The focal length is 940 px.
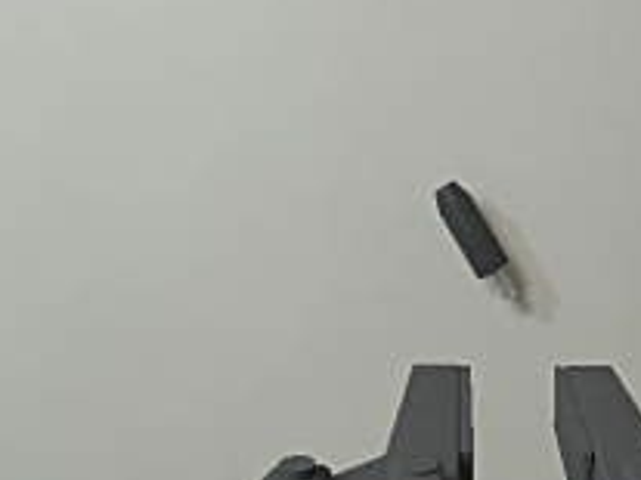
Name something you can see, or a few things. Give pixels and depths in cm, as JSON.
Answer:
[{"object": "plug", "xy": [475, 236], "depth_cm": 30.3}]

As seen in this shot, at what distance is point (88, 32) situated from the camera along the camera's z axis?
0.319 m

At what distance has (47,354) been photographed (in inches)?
13.49

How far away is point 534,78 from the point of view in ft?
0.991

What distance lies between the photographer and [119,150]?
0.325m

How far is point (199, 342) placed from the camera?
33.5 cm
